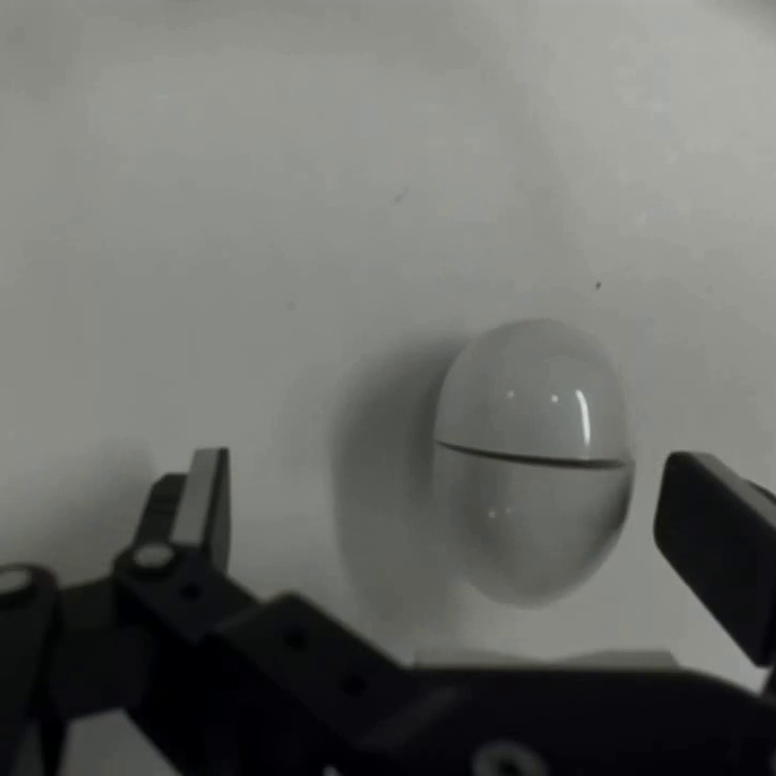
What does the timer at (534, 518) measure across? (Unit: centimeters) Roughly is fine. 4 centimeters
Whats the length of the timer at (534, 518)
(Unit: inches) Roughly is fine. 2 inches
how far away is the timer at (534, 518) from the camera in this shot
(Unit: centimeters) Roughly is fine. 16 centimeters
